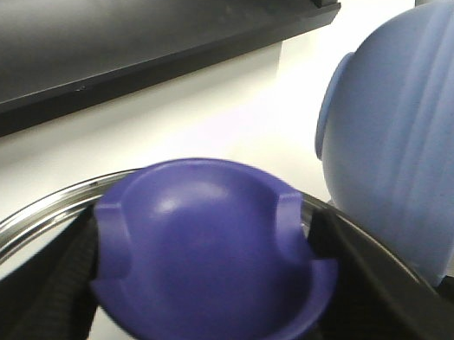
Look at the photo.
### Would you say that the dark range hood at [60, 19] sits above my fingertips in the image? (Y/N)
Y

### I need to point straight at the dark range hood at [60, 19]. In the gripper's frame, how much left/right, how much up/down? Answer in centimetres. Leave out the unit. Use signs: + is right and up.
[-9.9, 3.1]

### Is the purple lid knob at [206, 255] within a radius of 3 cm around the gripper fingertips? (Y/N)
Y

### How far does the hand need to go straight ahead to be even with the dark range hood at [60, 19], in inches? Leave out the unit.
7.7

